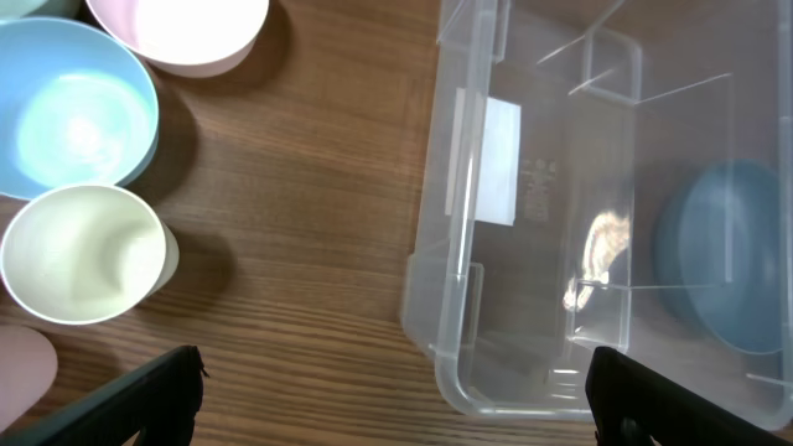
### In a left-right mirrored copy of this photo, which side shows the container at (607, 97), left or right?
Left

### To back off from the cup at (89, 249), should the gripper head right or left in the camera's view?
Right

